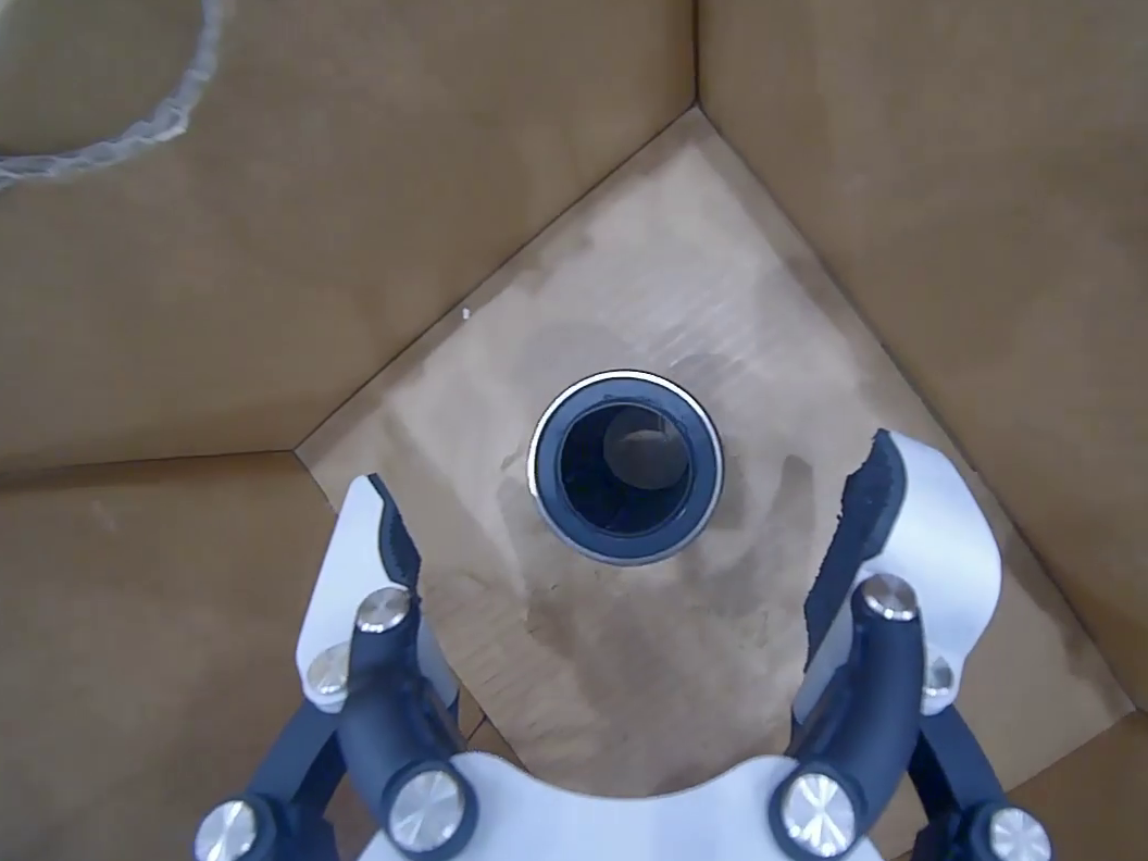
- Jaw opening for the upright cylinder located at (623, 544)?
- 0.05m
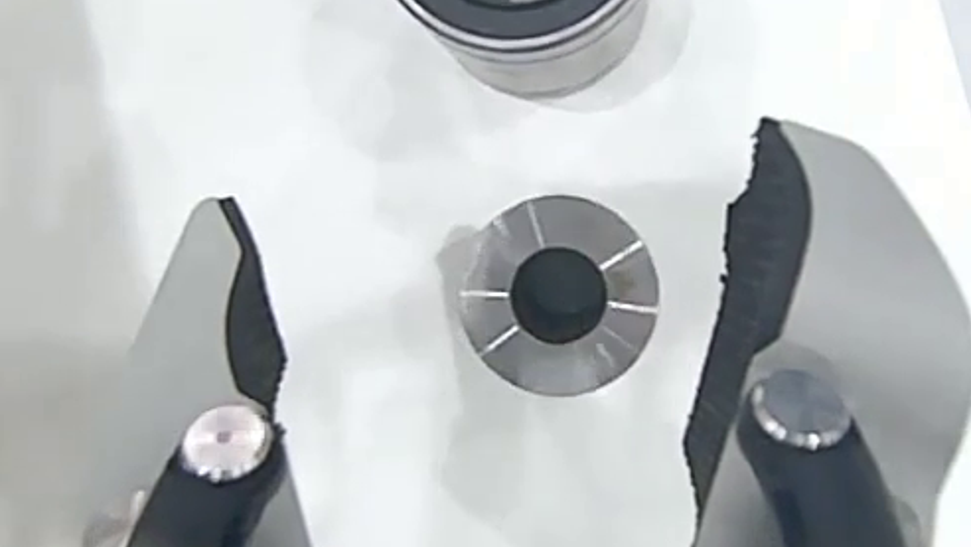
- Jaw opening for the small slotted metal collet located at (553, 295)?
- 0.04m
